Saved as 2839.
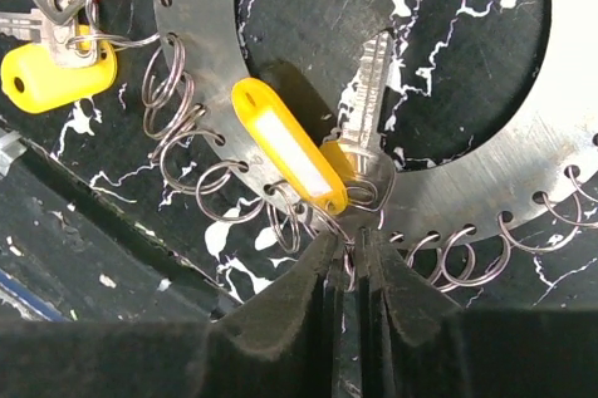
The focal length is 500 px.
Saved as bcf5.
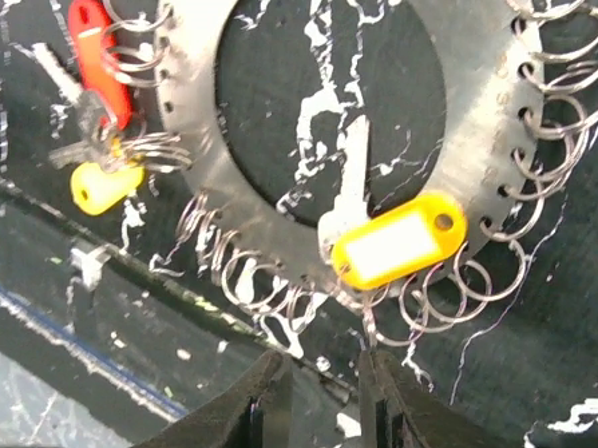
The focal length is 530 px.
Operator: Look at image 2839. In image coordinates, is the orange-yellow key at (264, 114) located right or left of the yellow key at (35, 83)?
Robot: Right
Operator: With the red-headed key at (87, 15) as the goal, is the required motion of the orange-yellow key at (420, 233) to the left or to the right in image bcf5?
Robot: Left
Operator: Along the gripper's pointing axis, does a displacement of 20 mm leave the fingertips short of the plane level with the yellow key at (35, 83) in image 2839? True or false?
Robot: True
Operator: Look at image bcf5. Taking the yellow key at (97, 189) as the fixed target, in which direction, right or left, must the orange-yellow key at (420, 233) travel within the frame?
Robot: Left
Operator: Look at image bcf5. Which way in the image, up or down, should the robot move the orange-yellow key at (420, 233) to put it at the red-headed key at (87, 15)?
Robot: Up
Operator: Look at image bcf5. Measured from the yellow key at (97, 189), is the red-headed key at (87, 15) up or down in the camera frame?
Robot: Up
